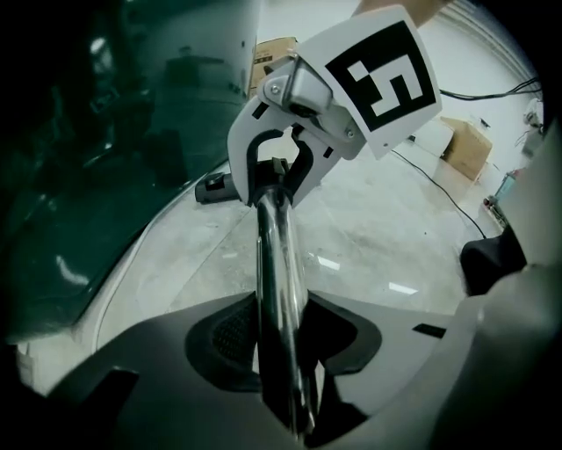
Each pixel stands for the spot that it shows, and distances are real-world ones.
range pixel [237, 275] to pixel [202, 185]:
17.1 cm
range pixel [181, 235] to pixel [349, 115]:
25.8 cm
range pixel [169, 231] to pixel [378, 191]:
43.3 cm
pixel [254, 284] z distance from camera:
13.8 cm
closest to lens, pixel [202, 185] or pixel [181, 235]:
pixel [181, 235]
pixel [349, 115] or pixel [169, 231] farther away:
pixel [169, 231]
